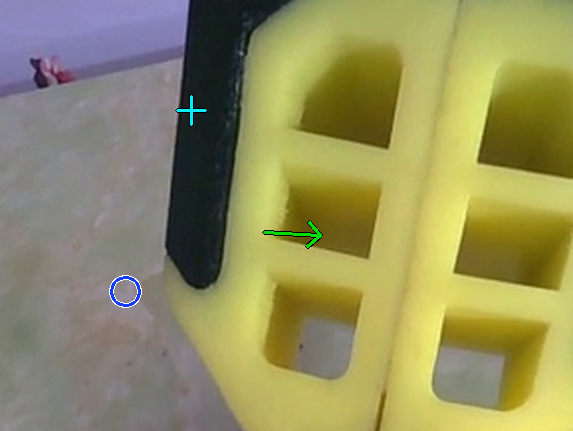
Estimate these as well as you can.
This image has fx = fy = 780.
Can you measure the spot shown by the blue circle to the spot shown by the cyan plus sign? 14.9 inches
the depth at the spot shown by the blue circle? 17.5 inches
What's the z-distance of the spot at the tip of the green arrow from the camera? 3.5 inches
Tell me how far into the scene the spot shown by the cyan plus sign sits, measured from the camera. 3.1 inches
